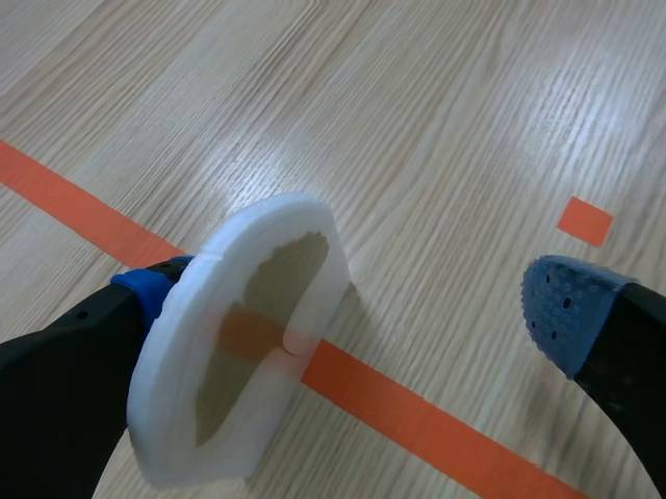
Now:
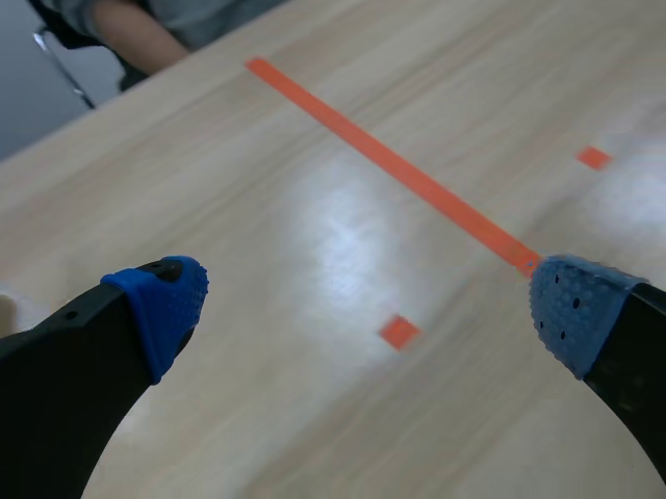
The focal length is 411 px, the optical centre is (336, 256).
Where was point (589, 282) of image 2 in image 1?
on the gripper
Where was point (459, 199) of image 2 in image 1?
[409, 397]
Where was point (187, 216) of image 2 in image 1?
out of view
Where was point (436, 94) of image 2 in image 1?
[319, 164]
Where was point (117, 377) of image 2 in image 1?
on the gripper
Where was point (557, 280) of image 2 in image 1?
on the gripper
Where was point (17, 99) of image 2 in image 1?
out of view
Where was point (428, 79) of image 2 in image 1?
[299, 136]
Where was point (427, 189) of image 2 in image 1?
[346, 387]
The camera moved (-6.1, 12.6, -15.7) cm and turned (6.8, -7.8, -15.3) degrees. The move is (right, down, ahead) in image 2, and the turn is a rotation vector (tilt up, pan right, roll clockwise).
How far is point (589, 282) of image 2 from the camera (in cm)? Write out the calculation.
Same point in image 1: it moves with the camera, so can't triangulate
Depth ~ 8.6 cm
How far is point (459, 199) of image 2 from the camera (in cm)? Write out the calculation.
Same point in image 1: (409, 397)
Lens distortion: small
With the camera's turn undone = (409, 397) rotated by (-6.8, 7.8, 15.3) degrees = (423, 482)
Disparity in y = 482 - 199 = 283 px
Pixels from centre = 482 - 256 = 226 px
Depth = (focal length * move down - pixels from centre * move ahead) / disparity = (411 * 12.6 - 226 * (-15.7)) / 283 = (5178.6 - (-3548.2)) / 283 = 8726.8 / 283 = 30.8 cm
